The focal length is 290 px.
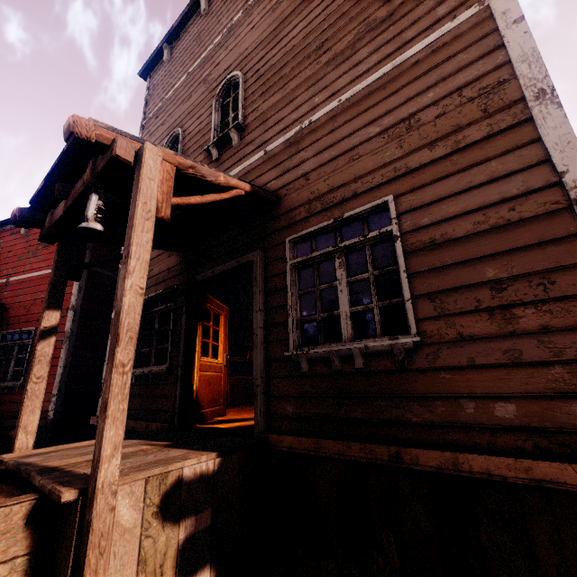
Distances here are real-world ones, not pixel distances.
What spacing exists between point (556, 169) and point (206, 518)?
3893 mm

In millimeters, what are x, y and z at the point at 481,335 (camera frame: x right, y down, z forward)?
(1504, 368, 2244)

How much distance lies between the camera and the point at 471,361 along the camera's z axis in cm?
225

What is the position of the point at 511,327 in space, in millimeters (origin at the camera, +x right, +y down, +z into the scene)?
(1659, 292, 2145)

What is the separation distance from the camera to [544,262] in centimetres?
211

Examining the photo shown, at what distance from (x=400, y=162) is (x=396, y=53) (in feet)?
4.81

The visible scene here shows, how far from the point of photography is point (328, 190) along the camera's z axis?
3.53m

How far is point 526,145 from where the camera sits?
7.72 ft

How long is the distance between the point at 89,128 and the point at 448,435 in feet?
12.3

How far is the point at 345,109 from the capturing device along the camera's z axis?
12.0 ft

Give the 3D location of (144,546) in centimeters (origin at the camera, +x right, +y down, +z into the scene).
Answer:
(-100, 180, 201)

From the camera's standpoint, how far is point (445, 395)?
2.31 metres

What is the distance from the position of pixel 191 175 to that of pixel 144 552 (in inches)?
124

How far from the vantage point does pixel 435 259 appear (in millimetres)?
2586

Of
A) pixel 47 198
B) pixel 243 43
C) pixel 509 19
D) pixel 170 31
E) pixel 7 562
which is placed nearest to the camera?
pixel 7 562

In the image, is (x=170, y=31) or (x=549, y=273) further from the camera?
(x=170, y=31)

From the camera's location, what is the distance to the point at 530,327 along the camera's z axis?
2076mm

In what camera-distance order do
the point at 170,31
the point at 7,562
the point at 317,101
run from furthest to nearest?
1. the point at 170,31
2. the point at 317,101
3. the point at 7,562

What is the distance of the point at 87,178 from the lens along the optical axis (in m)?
2.63

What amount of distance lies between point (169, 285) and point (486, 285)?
16.3 ft

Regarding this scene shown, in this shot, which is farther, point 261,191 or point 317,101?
point 317,101

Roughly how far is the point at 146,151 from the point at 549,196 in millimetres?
3286

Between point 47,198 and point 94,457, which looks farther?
point 47,198
